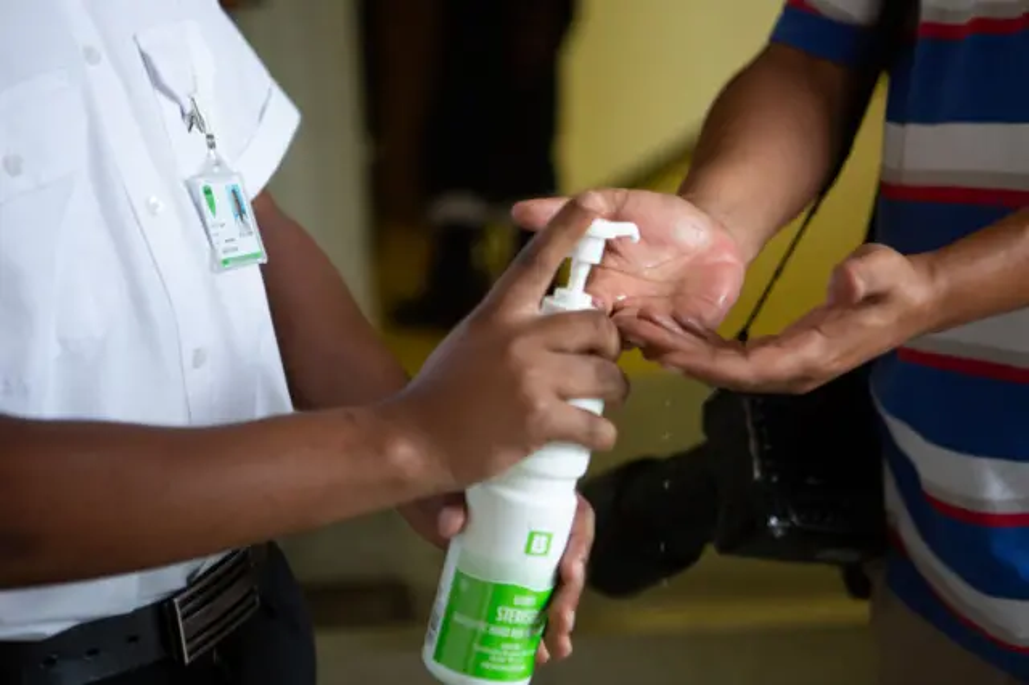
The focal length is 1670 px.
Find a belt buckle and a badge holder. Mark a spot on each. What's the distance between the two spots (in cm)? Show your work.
Belt buckle: at (214, 607), depth ≈ 112.2 cm
Badge holder: at (224, 206), depth ≈ 111.5 cm
Gap across the image ≈ 26.8 cm
Depth gap = 112.2 − 111.5 = 0.7 cm
Distance = √(gap across the image² + depth gap²) = √(26.8² + 0.7²) = 26.8 cm
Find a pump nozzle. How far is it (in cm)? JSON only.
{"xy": [589, 259], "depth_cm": 99.3}
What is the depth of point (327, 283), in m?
1.22
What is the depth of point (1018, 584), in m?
1.11
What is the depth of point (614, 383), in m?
0.98
